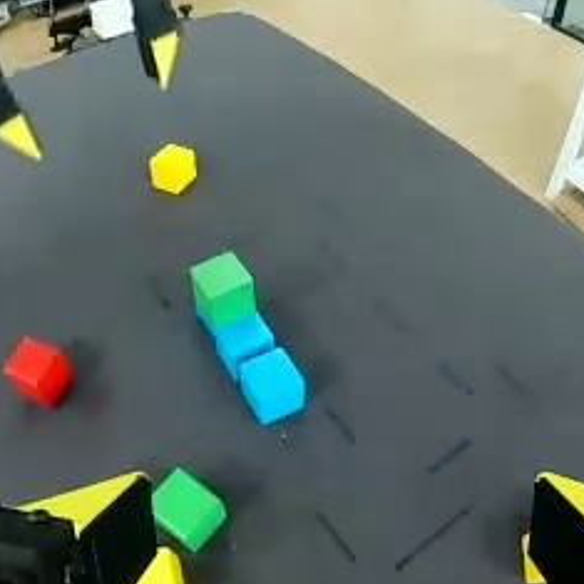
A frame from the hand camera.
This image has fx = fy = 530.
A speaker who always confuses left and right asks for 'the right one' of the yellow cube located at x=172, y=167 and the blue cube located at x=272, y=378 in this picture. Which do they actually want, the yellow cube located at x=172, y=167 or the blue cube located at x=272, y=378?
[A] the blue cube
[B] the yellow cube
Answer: [B] the yellow cube
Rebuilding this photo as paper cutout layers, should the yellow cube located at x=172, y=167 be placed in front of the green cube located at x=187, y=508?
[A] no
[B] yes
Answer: [A] no
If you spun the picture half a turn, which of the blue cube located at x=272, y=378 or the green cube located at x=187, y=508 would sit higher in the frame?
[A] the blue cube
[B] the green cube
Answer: [B] the green cube
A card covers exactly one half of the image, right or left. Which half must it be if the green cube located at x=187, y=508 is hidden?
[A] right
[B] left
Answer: [B] left
